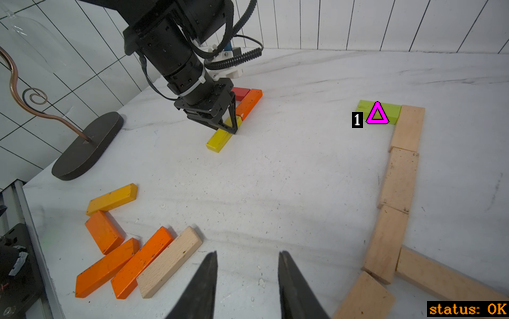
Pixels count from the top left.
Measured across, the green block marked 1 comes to 0.032 meters.
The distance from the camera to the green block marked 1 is 0.295 meters.
